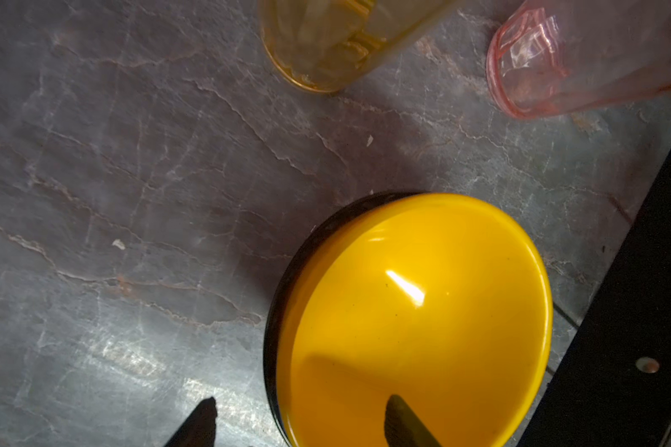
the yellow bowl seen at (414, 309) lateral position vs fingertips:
6 cm right
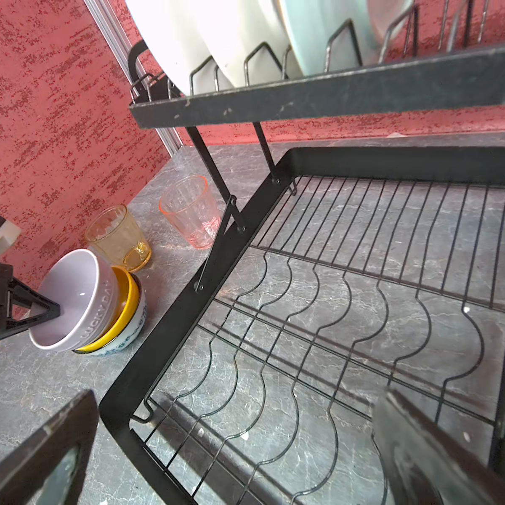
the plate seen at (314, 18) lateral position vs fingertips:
4 cm right
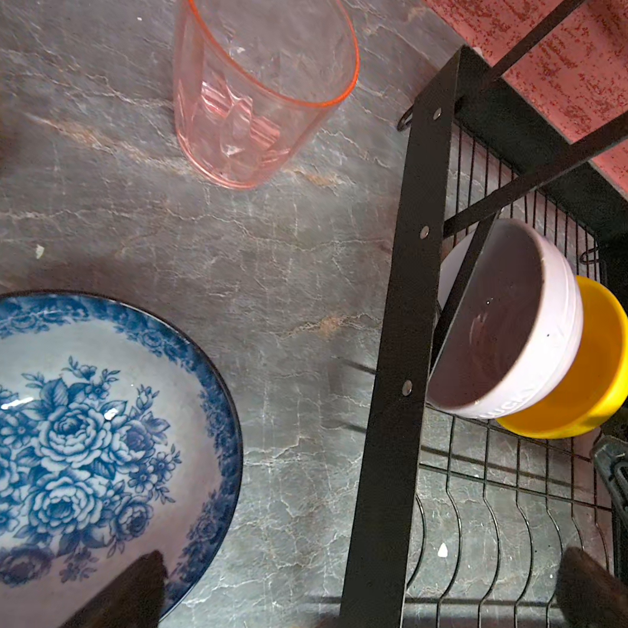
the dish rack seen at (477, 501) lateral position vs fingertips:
9 cm right
